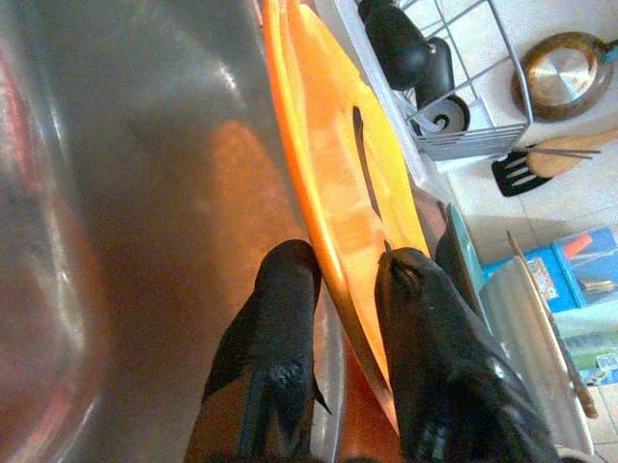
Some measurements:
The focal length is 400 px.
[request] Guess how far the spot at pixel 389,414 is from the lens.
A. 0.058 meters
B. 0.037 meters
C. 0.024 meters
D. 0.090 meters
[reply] D
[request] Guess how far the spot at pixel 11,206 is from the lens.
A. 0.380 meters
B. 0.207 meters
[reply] B
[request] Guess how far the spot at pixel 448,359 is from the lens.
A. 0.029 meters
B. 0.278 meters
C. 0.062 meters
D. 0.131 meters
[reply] C
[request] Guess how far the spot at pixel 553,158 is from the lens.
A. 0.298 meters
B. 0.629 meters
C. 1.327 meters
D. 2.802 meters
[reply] B
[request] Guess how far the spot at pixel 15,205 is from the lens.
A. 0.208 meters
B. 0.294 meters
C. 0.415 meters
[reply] A
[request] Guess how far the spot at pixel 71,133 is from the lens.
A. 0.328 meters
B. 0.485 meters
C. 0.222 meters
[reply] C
